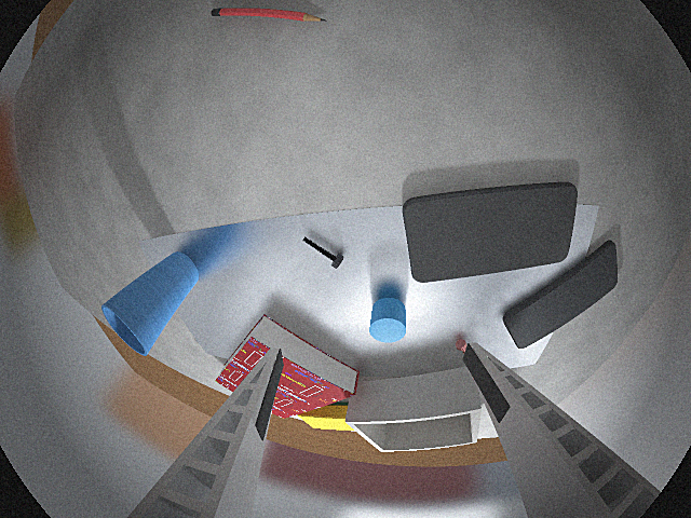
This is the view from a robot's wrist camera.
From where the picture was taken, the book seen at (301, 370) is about 250 mm away.
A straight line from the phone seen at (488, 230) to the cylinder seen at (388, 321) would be 108 mm long.
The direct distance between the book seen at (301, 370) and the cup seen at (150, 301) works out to 175 mm.
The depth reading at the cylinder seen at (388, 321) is 197 mm.
